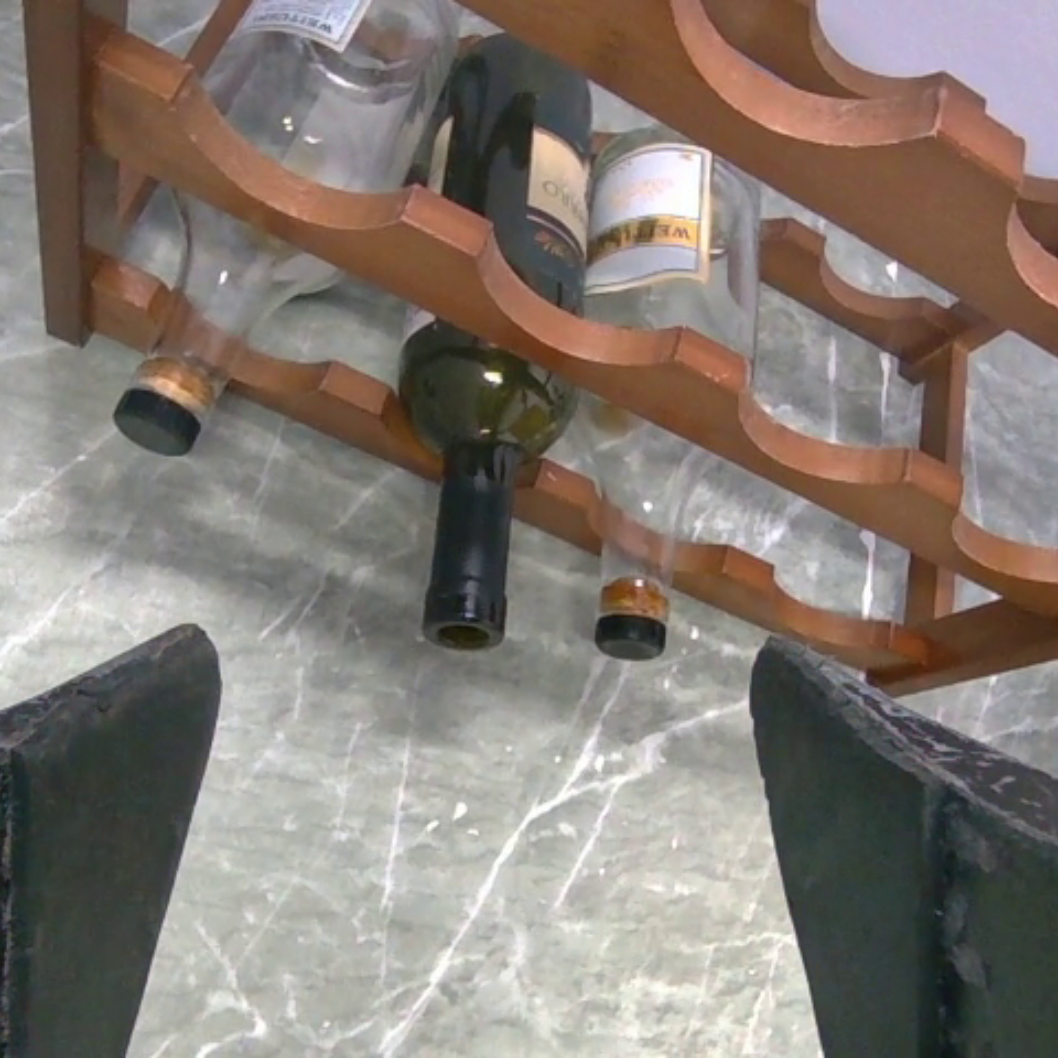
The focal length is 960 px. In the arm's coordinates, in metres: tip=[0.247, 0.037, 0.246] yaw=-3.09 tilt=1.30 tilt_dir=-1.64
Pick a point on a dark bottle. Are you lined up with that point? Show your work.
Dark bottle: pixel (488, 406)
Going straight down, the gripper lands at: (247, 802)
Gap right in the image ~ 0.059 m
Gap up in the image ~ 0.140 m
Image right, in the arm's axes = (cos(yaw), sin(yaw)) = (cos(-3.09), sin(-3.09)) = (-0.999, -0.052)
Image up, in the arm's axes = (-sin(yaw), cos(yaw)) = (0.052, -0.999)
Move = gap right * image right + gap up * image up = 0.059 * (-0.999, -0.052) + 0.140 * (0.052, -0.999) = (-0.052, -0.143) m
Target = tip + move = (0.247, 0.037) + (-0.052, -0.143) = (0.195, -0.106) m
Length of the move = sqrt((-0.052)**2 + (-0.143)**2) = 0.152 m
Lined up (within 0.02 m)? 0.152 >= 0.02, so no
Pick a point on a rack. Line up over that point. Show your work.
Rack: pixel (865, 142)
Going straight down, the gripper lands at: (247, 802)
Gap right in the image ~ 0.085 m
Gap up in the image ~ 0.126 m
Image right, in the arm's axes = (cos(yaw), sin(yaw)) = (cos(-3.09), sin(-3.09)) = (-0.999, -0.052)
Image up, in the arm's axes = (-sin(yaw), cos(yaw)) = (0.052, -0.999)
Move = gap right * image right + gap up * image up = 0.085 * (-0.999, -0.052) + 0.126 * (0.052, -0.999) = (-0.078, -0.130) m
Target = tip + move = (0.247, 0.037) + (-0.078, -0.130) = (0.169, -0.093) m
Length of the move = sqrt((-0.078)**2 + (-0.130)**2) = 0.152 m
Lined up to begin with (within 0.02 m)? 0.152 >= 0.02, so no
